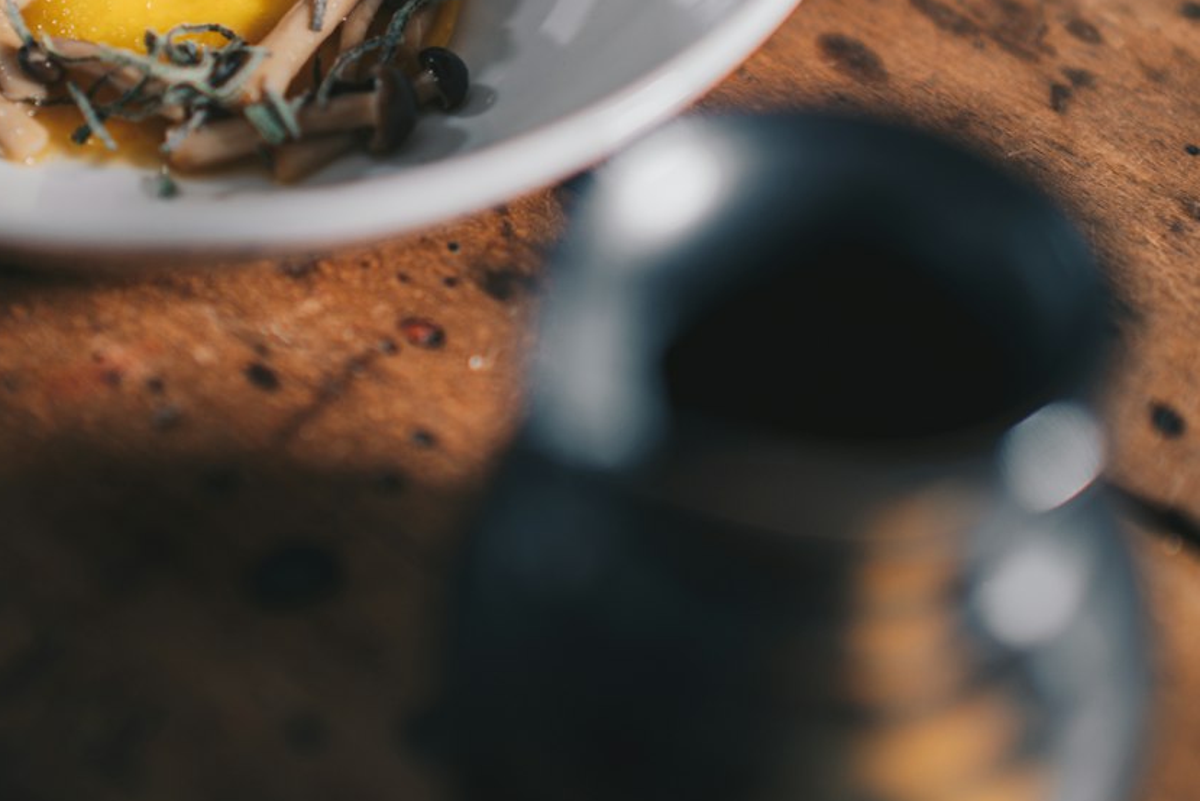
From one end to the other, the mushroom located at (316, 131) is roughly 4.2 cm.
The blue ceramic pitcher has a depth from the camera of 30.4 cm.
The range from the camera to the mushroom located at (316, 131) is 42.4 cm.
The real width of the mushroom located at (316, 131) is roughly 1.0 cm.
distance from the blue ceramic pitcher located at (801, 585) to the mushroom located at (316, 131) is roughly 14.6 cm
